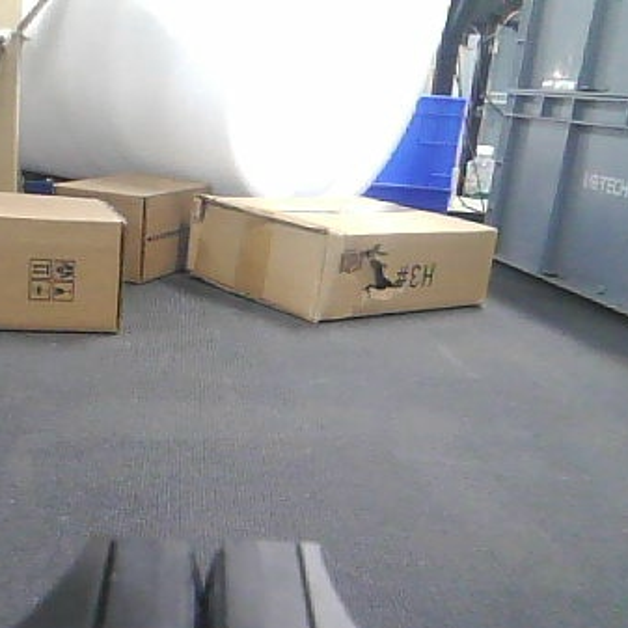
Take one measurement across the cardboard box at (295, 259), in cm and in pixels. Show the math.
Physical size ≈ 31.9 cm
Edges: (189, 258), (490, 261)
Size in pixels = √((490 − 189)² + (261 − 258)²) = 301 px
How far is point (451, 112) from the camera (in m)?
1.439
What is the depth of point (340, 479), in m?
0.530
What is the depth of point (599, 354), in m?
0.838
